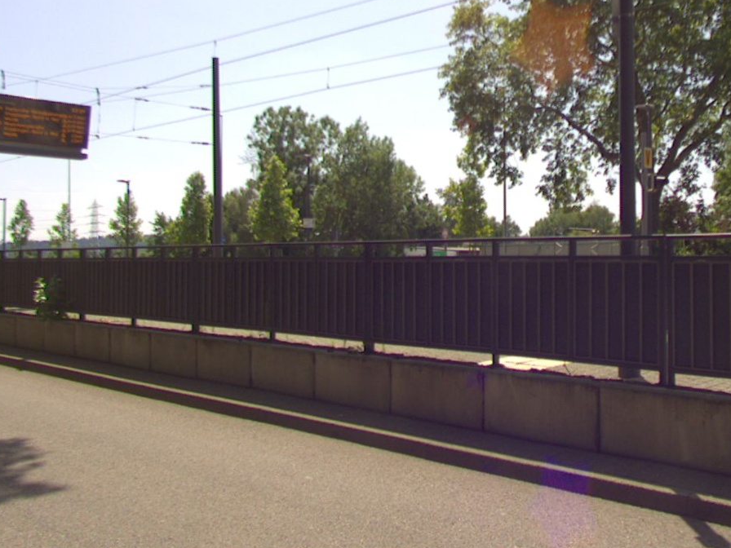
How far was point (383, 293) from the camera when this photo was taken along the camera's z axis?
22.9 ft

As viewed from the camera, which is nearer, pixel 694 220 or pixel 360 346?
pixel 360 346

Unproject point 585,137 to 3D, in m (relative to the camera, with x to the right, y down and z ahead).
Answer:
(9.29, -5.59, 33.30)

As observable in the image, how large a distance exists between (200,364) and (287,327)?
1.38 metres

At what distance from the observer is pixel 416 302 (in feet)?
21.8

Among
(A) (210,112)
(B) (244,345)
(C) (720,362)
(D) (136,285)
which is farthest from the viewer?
(A) (210,112)

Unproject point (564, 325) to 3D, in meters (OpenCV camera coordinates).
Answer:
(1.39, 0.35, 5.56)

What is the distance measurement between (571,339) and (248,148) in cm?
7458

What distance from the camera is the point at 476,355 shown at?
253 inches

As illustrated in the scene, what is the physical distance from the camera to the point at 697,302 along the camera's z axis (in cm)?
480

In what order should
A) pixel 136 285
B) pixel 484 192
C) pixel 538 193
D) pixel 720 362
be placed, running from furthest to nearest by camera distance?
1. pixel 484 192
2. pixel 538 193
3. pixel 136 285
4. pixel 720 362

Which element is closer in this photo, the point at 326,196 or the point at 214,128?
the point at 214,128

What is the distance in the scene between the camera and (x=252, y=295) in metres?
8.29

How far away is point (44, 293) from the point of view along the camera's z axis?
38.4ft

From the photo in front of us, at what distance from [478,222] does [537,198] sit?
7.48 m

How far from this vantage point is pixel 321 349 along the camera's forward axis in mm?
7515

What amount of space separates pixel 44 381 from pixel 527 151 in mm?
28172

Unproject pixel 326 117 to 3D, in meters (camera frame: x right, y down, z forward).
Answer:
(-3.58, -14.85, 79.75)

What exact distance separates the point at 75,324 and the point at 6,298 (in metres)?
2.49

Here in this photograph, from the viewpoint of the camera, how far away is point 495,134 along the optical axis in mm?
32966

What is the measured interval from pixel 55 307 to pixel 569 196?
28.0 metres

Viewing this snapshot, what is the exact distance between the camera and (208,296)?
9.14 meters

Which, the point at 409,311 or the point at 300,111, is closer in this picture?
the point at 409,311
